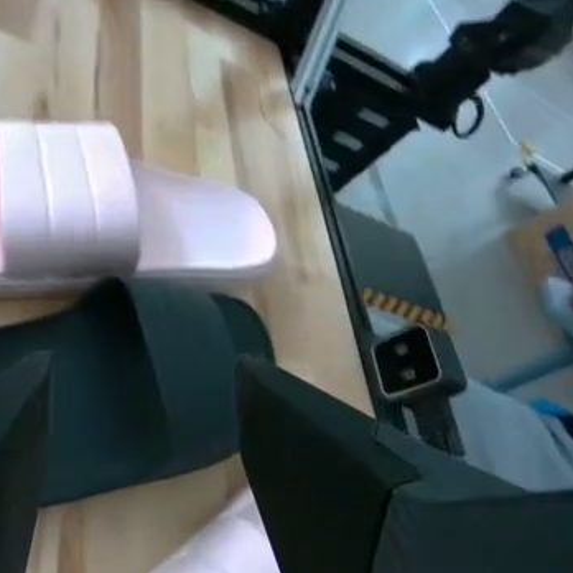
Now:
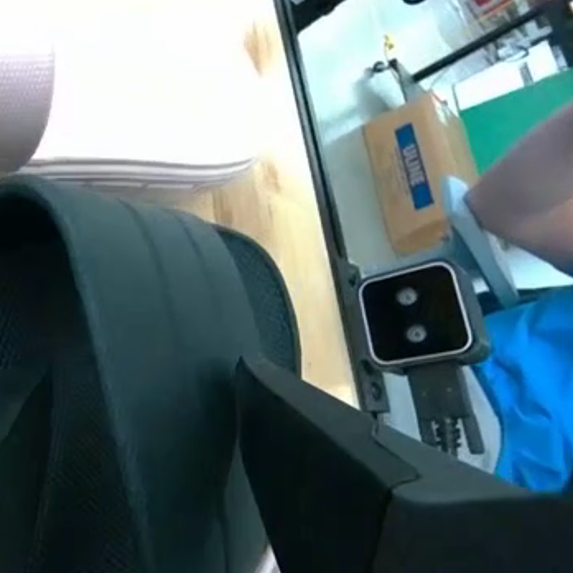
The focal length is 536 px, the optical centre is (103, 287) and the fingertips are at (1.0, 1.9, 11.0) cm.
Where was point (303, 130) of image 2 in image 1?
[333, 247]
